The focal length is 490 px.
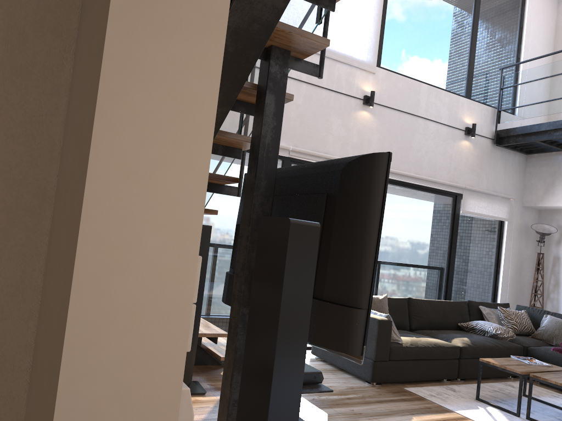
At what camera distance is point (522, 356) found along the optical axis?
5167mm

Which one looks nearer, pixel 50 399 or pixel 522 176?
pixel 50 399

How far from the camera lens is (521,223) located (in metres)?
7.01

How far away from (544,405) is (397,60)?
403 centimetres

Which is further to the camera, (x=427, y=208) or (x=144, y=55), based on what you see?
(x=427, y=208)

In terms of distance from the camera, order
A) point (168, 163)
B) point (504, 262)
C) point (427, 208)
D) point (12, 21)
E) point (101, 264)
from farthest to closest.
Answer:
point (504, 262)
point (427, 208)
point (12, 21)
point (168, 163)
point (101, 264)

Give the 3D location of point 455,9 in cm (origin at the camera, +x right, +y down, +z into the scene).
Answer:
(229, -274, 638)

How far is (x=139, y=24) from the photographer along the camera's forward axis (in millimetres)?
508

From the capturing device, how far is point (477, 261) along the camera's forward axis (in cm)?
669

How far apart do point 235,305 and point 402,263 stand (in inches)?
168

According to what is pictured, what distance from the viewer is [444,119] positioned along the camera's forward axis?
6.23 meters

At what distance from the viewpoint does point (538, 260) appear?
271 inches

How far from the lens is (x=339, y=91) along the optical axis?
544 cm

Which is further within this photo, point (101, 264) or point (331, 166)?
point (331, 166)

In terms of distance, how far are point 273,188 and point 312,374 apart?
0.83 metres

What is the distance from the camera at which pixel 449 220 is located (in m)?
6.42

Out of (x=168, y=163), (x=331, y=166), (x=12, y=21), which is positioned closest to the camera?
(x=168, y=163)

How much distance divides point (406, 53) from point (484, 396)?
3981 millimetres

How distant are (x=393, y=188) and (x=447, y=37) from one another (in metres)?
2.17

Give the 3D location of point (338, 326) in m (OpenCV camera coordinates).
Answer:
(0.20, 0.39, 1.72)

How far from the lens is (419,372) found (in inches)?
174

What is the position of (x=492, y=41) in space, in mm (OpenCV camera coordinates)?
(2923, -2441, 6741)

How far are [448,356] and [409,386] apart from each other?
21.1 inches
